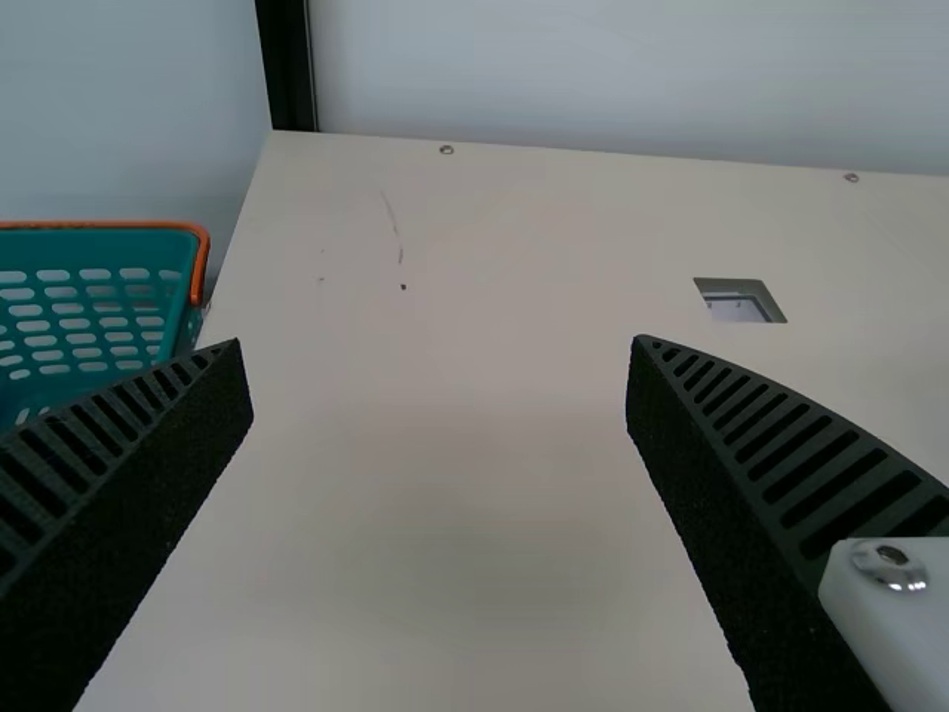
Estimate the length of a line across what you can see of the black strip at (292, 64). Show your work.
True span ≈ 4.0 cm
Edges: (264, 67), (309, 63)
Apparent span = √((309 - 264)² + (67 - 63)²) = 45 px
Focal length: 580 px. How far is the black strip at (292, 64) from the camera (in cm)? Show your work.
Distance from the camera = focal length × true span / apparent span = 580 × 4.0 / 45 = 51.6 cm
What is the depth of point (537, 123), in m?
0.606
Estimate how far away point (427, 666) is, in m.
0.252
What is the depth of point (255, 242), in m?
0.434
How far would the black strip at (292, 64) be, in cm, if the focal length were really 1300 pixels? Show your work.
Distance from the camera = focal length × true span / apparent span = 1300 × 4.0 / 45 = 115.6 cm
